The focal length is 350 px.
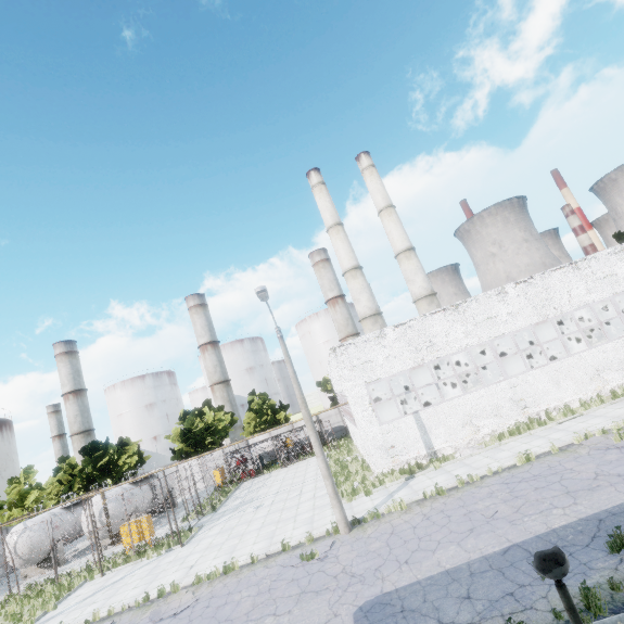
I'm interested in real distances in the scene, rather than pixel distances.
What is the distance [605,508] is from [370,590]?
6873 mm

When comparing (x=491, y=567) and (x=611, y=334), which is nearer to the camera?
(x=491, y=567)

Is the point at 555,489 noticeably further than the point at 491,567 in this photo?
Yes

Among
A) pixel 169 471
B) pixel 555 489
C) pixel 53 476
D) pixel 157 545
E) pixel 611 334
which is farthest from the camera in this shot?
pixel 53 476

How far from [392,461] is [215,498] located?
17.7 m

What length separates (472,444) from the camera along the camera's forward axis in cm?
1957

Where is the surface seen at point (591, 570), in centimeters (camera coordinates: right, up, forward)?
(611, -565, 746)

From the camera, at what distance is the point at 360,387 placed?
2049 cm

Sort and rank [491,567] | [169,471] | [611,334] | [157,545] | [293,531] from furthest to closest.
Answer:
1. [169,471]
2. [611,334]
3. [157,545]
4. [293,531]
5. [491,567]

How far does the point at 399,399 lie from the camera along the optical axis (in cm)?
3181

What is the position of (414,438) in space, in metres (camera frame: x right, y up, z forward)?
(5.84, -7.31, 19.74)

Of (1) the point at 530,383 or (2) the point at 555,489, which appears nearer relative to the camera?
(2) the point at 555,489

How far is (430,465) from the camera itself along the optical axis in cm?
1787

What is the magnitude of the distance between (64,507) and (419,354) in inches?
1260

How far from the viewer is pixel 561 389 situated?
2013 centimetres

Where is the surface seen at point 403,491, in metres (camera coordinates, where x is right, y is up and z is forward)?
(4.32, -8.53, 16.26)

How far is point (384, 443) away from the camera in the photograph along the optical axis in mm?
19729

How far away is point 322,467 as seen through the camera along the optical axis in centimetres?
1428

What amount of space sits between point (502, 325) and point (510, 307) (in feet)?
3.99

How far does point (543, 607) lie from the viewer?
6.93 meters

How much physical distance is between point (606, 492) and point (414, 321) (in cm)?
1229

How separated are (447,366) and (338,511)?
28.4 metres

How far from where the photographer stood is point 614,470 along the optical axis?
11355 millimetres
